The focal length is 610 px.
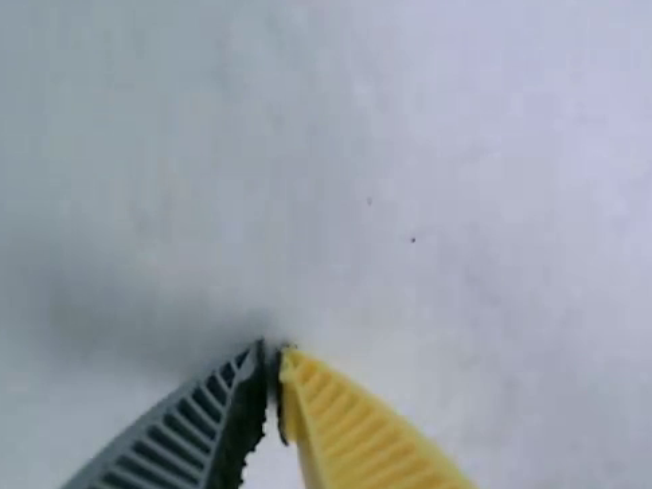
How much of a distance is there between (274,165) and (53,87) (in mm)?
53

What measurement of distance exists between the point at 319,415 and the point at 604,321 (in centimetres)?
9.1

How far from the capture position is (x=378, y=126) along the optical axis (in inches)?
5.72

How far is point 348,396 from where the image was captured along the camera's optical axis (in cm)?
10.9

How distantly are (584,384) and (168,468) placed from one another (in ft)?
0.38

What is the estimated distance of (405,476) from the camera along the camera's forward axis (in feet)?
0.30

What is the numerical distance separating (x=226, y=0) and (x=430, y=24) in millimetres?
47

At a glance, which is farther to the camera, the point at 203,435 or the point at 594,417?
the point at 594,417

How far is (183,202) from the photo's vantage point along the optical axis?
0.472ft

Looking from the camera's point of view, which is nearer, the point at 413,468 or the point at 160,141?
the point at 413,468

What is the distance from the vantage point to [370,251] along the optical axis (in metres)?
0.15

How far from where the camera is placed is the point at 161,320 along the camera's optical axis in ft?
0.49

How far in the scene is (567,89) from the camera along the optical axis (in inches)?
5.84

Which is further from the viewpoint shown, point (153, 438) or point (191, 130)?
point (191, 130)

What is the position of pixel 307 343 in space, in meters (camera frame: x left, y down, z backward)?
(0.005, 0.025, -0.152)

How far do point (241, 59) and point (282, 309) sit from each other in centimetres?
6.0

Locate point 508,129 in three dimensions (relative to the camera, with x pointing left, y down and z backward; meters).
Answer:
(-0.044, -0.028, -0.149)

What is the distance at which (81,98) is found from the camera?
13.8 centimetres

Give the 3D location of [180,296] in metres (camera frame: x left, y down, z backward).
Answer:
(0.036, 0.013, -0.148)

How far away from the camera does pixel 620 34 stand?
0.481ft

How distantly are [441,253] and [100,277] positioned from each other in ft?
0.28
